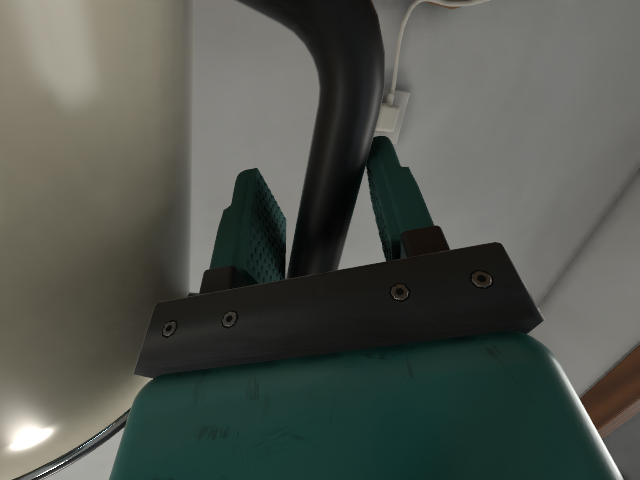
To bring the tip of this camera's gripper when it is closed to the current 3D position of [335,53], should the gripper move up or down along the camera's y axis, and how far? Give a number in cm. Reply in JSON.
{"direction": "up", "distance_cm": 2.8}

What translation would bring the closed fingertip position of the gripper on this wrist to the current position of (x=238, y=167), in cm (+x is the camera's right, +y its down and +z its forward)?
(-13.4, -9.3, 31.1)

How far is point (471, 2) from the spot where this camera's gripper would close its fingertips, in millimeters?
377

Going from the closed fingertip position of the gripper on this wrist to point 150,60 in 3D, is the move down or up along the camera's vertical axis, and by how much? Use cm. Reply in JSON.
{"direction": "up", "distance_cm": 1.7}

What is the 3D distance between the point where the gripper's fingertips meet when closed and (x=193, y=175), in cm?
37.0

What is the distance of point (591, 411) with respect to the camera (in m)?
0.789

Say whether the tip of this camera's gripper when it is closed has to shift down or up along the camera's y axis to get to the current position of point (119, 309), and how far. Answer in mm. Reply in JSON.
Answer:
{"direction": "down", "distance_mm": 48}

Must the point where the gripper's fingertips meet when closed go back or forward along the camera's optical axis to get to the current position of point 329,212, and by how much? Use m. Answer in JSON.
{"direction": "back", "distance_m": 0.026}

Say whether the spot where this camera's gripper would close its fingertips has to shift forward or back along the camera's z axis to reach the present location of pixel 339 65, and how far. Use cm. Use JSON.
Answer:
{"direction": "back", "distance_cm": 4.9}

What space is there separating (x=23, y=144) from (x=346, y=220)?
0.089 metres

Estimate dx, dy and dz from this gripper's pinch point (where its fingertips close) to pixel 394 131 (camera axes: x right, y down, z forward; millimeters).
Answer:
(130, -163, 338)

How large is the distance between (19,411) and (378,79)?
140 mm

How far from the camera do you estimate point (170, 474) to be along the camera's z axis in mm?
52

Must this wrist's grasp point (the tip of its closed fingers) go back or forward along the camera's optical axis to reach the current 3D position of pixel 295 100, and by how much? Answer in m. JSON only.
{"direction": "forward", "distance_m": 0.281}

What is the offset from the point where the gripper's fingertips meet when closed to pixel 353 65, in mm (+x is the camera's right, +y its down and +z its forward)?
(10, -25, -50)

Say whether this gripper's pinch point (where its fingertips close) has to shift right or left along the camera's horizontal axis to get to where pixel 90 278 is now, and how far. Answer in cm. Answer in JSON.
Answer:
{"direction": "left", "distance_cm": 6.0}

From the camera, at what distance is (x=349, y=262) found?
0.611 meters

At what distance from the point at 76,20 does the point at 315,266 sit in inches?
3.70

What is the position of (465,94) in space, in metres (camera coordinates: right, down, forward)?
(0.258, -0.258, 0.474)

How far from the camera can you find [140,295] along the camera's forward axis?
88mm
